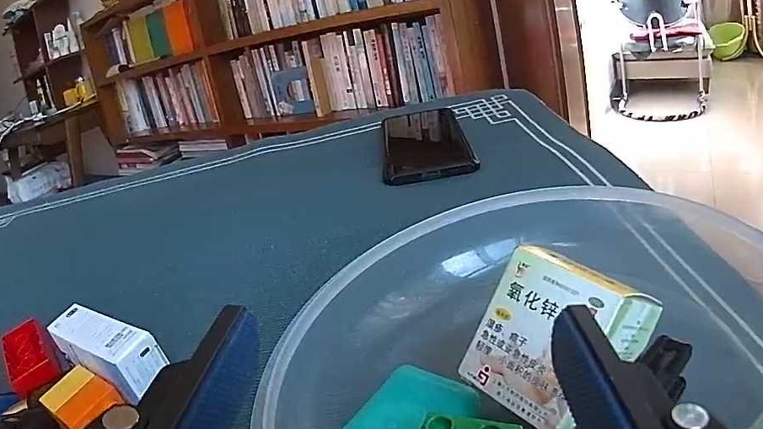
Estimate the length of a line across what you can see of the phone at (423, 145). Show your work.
Actual span ≈ 7.3 cm
Edge pixels: (385, 153), (465, 138)
Apparent span = √((465 − 385)² + (153 − 138)²) = 81 px
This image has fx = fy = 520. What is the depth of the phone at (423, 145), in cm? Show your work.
Depth = focal length × actual span ÷ apparent span = 520 × 7.3 ÷ 81 = 46.9 cm
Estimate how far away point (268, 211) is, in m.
0.42
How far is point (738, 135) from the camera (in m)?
2.23
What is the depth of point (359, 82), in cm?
129.9
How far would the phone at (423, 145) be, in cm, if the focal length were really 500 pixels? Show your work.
Depth = focal length × actual span ÷ apparent span = 500 × 7.3 ÷ 81 = 45.1 cm
